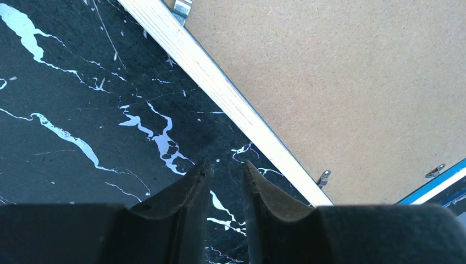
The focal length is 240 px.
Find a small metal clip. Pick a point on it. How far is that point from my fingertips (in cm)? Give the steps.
Where the fingertips would meet: pixel (224, 162), depth ≈ 14.9 cm
Small metal clip: pixel (434, 173), depth ≈ 25.1 cm
Ahead = object depth − fingertip depth = 25.1 − 14.9 = 10.2 cm
Right of the fingertips ≈ 22.2 cm
Down from the fingertips ≈ 2.4 cm
Distance = √(ahead² + right² + down²) = √(10.2² + 22.2² + 2.4²) = 24.5 cm
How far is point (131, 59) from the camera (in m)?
0.134
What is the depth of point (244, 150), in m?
0.188
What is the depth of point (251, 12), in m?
0.127
